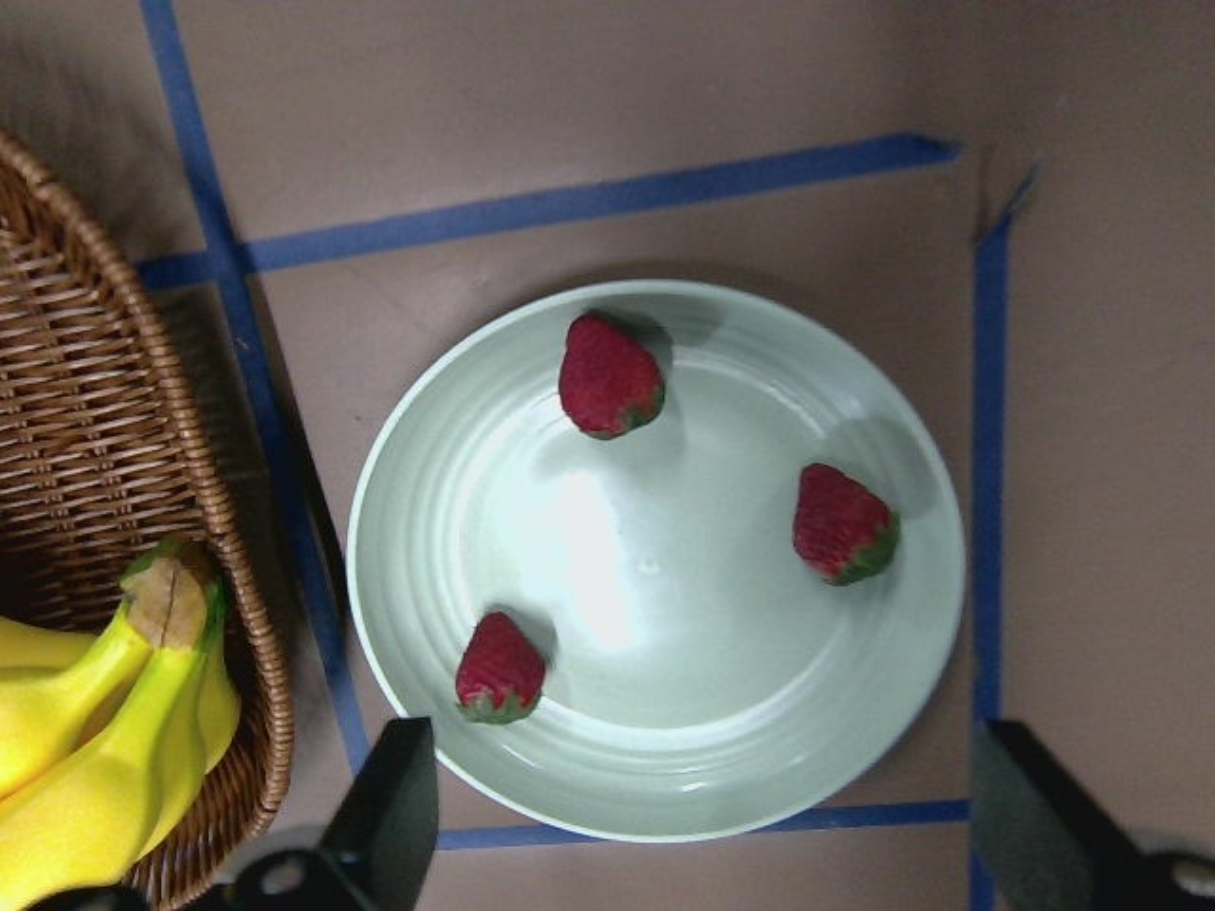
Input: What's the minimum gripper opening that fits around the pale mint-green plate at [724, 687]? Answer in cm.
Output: That'd be about 19.4 centimetres.
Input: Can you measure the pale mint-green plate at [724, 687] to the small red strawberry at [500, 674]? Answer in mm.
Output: About 80 millimetres, straight-line.
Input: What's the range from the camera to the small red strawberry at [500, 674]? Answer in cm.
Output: Roughly 29.4 centimetres.
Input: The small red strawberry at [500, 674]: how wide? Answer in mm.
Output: Close to 28 millimetres.
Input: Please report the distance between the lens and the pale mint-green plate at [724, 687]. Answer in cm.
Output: The camera is 31.5 centimetres from the pale mint-green plate at [724, 687].
